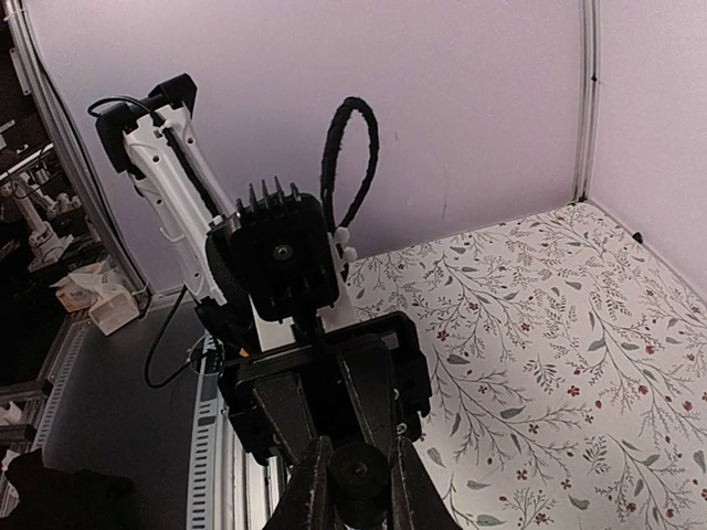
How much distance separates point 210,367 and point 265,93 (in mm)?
459

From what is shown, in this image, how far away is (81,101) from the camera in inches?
19.61

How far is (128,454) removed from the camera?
1.453 feet

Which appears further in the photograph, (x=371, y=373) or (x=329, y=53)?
(x=329, y=53)

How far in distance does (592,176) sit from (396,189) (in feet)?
1.549

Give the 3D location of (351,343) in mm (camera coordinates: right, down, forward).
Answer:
(-1, 36, 166)

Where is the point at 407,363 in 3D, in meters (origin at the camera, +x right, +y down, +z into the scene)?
(0.026, 0.050, 0.180)

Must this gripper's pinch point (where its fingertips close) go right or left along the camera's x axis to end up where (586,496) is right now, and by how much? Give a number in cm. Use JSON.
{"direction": "right", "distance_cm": 25.3}

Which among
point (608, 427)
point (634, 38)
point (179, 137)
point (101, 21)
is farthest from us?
point (634, 38)

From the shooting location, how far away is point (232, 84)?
554 millimetres

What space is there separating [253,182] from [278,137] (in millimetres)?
96

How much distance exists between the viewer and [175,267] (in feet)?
2.376

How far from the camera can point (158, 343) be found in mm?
626

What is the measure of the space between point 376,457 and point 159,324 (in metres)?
0.712

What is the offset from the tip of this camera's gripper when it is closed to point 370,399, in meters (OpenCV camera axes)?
(0.005, 0.000, 0.045)

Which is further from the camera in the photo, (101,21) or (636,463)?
(101,21)

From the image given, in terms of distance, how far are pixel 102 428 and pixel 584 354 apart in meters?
0.753

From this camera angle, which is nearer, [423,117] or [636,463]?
[636,463]

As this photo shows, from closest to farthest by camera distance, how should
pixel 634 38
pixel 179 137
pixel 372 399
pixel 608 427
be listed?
pixel 372 399
pixel 179 137
pixel 608 427
pixel 634 38

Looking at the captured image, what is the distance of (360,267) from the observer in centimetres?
70.2

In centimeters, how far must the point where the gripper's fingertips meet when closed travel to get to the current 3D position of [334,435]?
7.9

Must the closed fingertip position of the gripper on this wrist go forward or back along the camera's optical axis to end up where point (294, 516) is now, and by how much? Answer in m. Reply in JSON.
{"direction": "back", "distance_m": 0.034}

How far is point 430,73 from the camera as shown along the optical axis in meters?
0.597

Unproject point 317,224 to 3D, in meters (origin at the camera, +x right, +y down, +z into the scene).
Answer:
(-0.013, -0.013, 0.131)

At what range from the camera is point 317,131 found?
0.629 metres

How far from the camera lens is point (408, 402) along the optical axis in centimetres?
18.4

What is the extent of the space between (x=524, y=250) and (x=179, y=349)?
650 millimetres
